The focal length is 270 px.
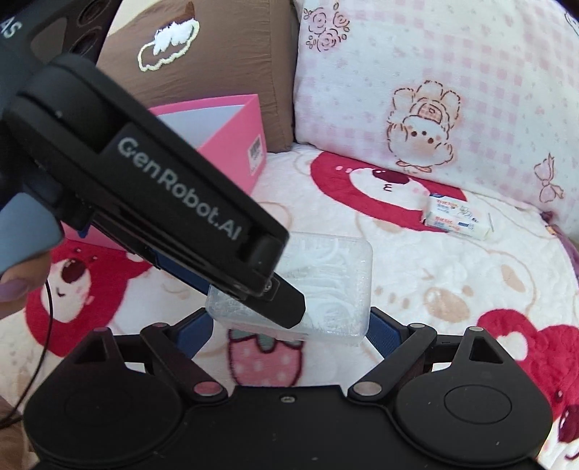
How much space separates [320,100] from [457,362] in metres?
0.371

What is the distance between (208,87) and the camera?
13.66 inches

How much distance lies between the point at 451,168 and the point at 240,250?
368mm

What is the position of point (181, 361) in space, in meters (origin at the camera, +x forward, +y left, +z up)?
(0.067, 0.030, -0.031)

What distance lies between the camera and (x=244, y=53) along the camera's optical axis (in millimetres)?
314

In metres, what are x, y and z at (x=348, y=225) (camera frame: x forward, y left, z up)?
(0.289, -0.067, 0.028)

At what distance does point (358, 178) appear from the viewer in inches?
13.58

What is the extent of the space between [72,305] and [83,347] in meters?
0.255

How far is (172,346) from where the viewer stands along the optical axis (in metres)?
0.075

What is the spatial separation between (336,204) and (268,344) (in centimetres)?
18.6

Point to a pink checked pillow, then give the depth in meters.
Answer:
(452, 83), 0.249 meters

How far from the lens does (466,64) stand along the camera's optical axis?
0.738 ft

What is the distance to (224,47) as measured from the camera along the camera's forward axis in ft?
1.019

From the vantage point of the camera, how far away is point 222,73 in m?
0.333

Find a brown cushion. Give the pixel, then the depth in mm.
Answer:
[202, 58], 323 mm

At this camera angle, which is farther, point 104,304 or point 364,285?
point 104,304

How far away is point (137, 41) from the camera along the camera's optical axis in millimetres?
352

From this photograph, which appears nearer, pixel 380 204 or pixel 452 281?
pixel 452 281

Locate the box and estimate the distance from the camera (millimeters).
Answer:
[325, 285], 136 millimeters

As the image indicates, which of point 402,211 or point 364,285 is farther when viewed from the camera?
point 402,211
